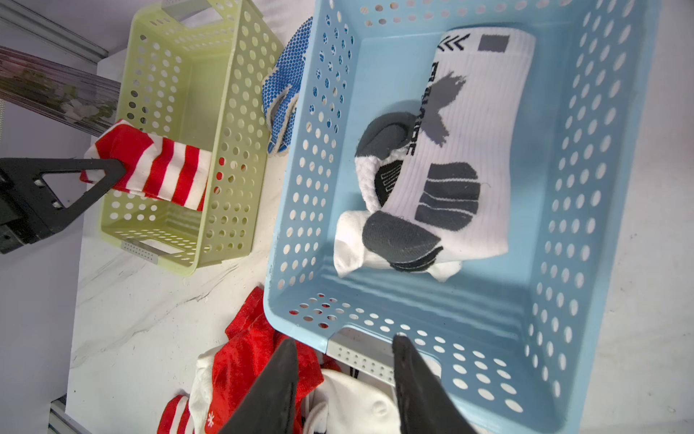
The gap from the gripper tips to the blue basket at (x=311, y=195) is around sixteen centimetres.
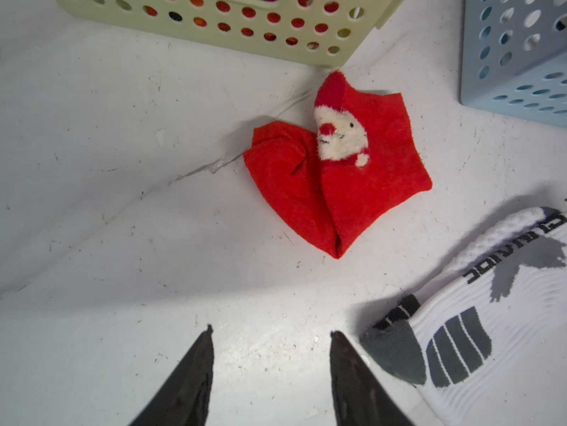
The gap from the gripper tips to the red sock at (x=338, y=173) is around eleven centimetres.
